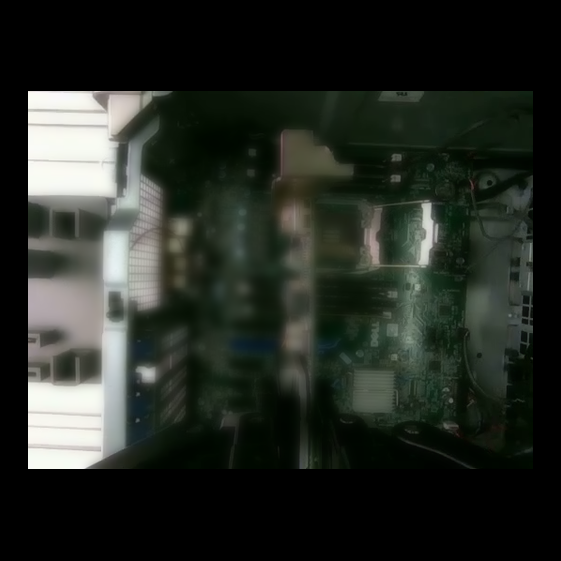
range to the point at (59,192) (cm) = 40.7
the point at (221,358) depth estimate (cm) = 38.8
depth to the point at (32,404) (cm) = 40.7
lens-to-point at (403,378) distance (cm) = 38.7
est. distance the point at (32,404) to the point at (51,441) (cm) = 4.8
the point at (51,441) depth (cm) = 40.6
